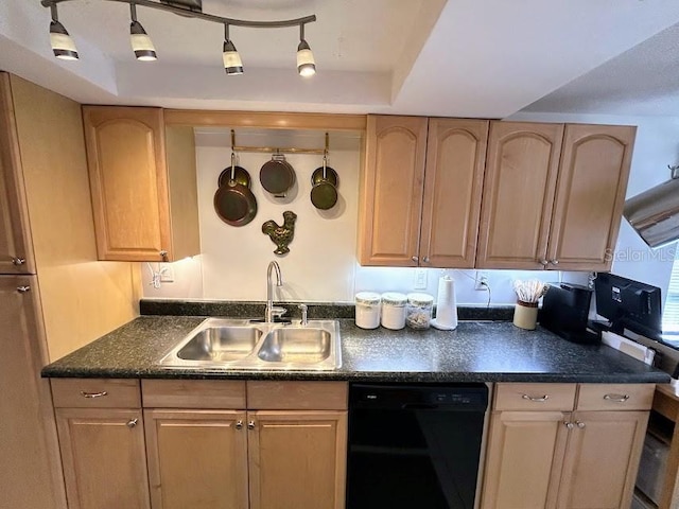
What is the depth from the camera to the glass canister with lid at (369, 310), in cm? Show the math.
Edge pixels: (368, 291), (368, 329)
True span across the view ~ 22.1 cm
Apparent span = 329 - 291 = 38 px
Focal length ~ 310 px
Depth = focal length * true span / apparent span = 310 * 22.1 / 38 = 180.3 cm
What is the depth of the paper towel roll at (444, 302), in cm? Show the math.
Edge pixels: (449, 275), (440, 330)
True span across the view ~ 32.3 cm
Apparent span = sqrt((449 - 440)**2 + (330 - 275)**2) = 56 px
Depth = focal length * true span / apparent span = 310 * 32.3 / 56 = 178.8 cm
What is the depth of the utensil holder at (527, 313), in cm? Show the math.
Edge pixels: (528, 302), (523, 329)
True span across the view ~ 16.2 cm
Apparent span = sqrt((528 - 523)**2 + (329 - 302)**2) = 27 px
Depth = focal length * true span / apparent span = 310 * 16.2 / 27 = 186.0 cm
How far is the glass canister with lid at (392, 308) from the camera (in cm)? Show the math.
Edge pixels: (394, 292), (394, 330)
True span across the view ~ 22.4 cm
Apparent span = 330 - 292 = 38 px
Depth = focal length * true span / apparent span = 310 * 22.4 / 38 = 182.7 cm
